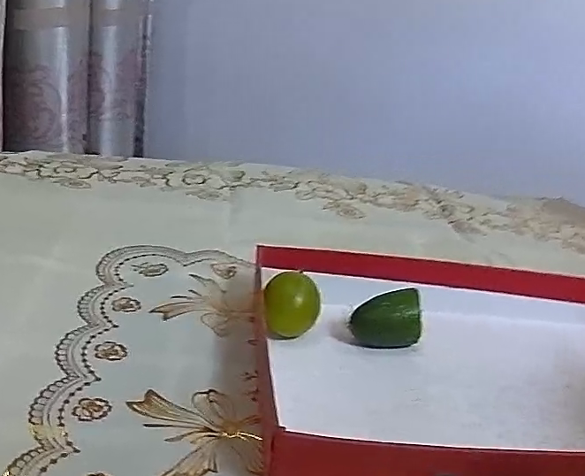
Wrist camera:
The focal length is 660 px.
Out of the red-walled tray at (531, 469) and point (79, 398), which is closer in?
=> the red-walled tray at (531, 469)
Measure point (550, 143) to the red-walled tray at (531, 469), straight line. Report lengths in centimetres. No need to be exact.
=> about 110 centimetres
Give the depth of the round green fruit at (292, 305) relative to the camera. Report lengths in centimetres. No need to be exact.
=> about 36 centimetres
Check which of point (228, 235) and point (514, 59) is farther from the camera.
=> point (514, 59)
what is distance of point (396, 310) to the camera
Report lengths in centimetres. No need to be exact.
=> about 36 centimetres
